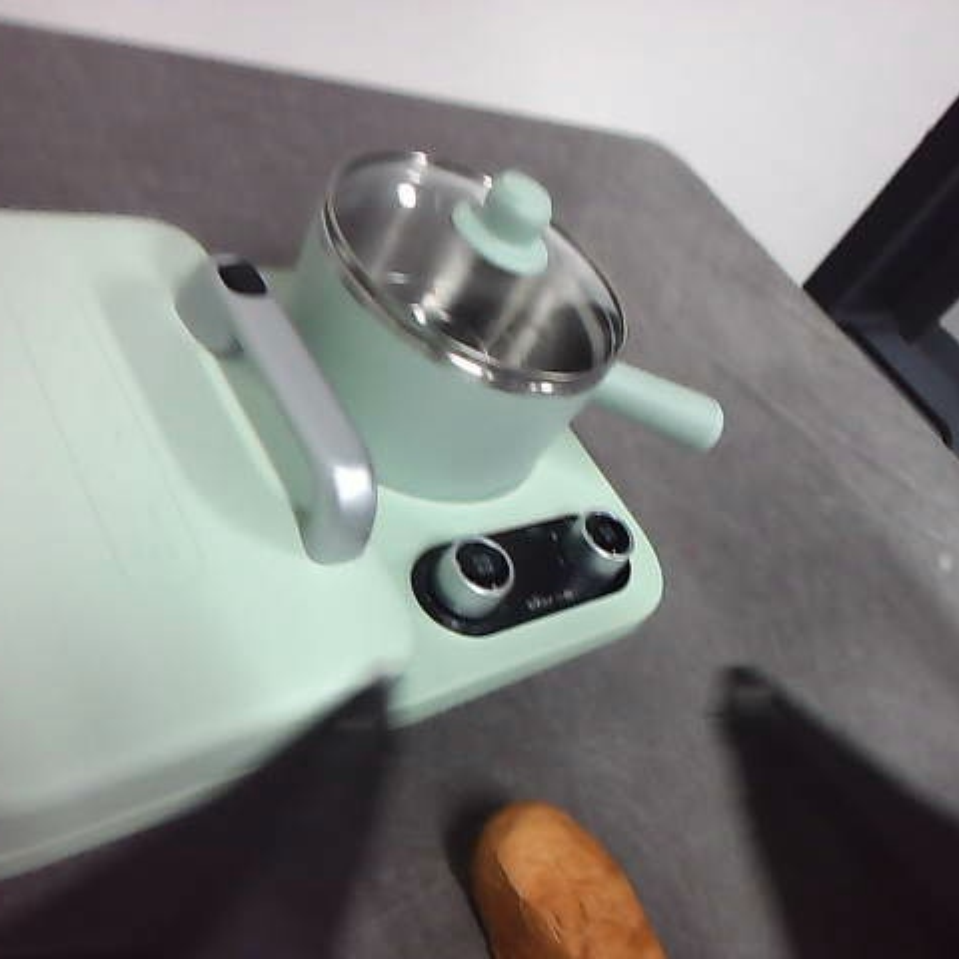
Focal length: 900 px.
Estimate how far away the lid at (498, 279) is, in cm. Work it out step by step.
Actual size ~ 15.2 cm
Endpoints: (347, 166), (609, 363)
Size in pixels = sqrt((609 - 347)**2 + (363 - 166)**2) = 328 px
Distance from the camera = focal length * actual size / size in pixels = 900 * 15.2 / 328 = 41.7 cm
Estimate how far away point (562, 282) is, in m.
0.452
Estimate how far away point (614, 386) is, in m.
0.481
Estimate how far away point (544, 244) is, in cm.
45.7
